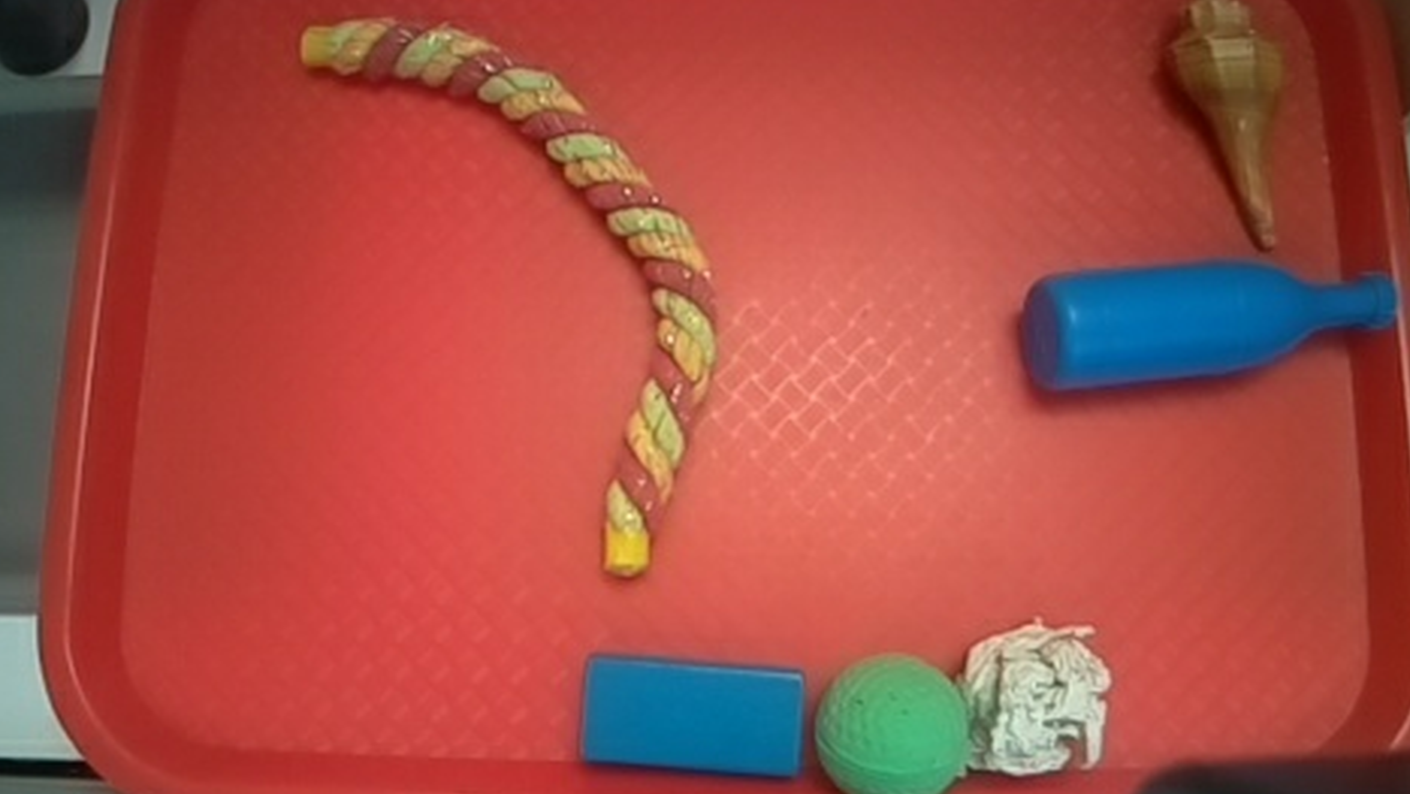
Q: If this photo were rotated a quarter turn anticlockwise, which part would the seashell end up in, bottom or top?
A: top
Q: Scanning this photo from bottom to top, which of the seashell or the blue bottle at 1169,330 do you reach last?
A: the seashell
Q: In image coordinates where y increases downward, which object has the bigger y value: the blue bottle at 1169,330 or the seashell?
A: the blue bottle
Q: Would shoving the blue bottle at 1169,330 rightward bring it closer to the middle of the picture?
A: no
